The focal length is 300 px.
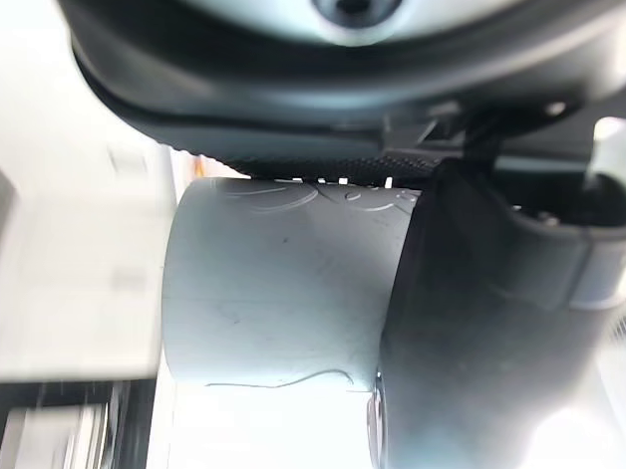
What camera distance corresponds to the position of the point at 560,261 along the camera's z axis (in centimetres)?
4.0

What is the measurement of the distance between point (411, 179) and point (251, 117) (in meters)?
0.050

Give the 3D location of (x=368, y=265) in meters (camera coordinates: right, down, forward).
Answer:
(0.014, 0.008, 0.076)

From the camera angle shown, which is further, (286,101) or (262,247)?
(262,247)

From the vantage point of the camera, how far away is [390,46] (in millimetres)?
42

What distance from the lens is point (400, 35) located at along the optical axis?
0.133 ft

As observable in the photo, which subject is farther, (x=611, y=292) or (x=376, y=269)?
(x=376, y=269)

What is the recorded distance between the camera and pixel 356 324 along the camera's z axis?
0.073 meters

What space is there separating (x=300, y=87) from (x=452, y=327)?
48mm

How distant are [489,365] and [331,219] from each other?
4.9 cm

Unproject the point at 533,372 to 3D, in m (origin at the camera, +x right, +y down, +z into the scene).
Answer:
(0.037, 0.023, 0.047)

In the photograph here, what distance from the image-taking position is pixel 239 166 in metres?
0.083

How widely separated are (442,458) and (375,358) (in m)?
0.024

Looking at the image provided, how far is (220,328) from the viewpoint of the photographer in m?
0.076

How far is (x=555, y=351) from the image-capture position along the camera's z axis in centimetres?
4.5

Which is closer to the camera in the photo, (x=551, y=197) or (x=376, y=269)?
(x=551, y=197)

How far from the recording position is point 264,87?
0.048m

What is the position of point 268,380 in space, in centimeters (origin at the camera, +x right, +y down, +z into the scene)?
(-1.2, 3.9, 7.8)

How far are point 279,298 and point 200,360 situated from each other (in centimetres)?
2.7

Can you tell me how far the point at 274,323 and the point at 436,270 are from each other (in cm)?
4.2

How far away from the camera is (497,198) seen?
44mm
